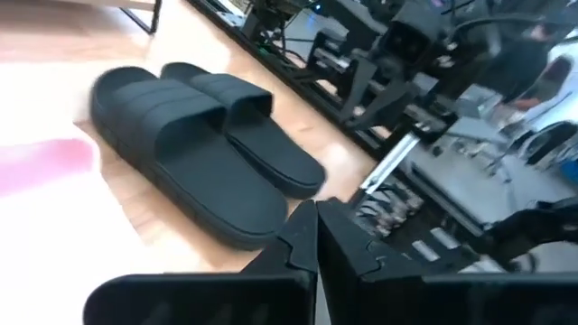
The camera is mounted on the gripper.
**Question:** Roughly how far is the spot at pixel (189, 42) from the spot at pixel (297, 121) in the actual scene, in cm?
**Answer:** 23.0 cm

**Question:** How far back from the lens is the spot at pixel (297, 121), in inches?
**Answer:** 19.4 in

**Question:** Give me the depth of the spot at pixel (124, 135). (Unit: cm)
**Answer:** 24.7 cm

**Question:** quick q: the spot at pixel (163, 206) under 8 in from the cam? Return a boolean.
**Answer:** false

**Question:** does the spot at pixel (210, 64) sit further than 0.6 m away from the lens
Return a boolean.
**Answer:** false

